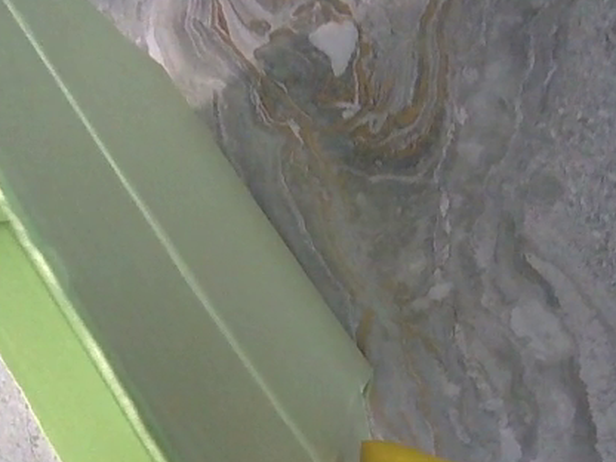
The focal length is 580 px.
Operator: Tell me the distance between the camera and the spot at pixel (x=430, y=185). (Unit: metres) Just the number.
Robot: 0.217
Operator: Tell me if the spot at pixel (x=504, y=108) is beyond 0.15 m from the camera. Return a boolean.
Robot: True
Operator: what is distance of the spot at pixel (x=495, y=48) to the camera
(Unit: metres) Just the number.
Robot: 0.214
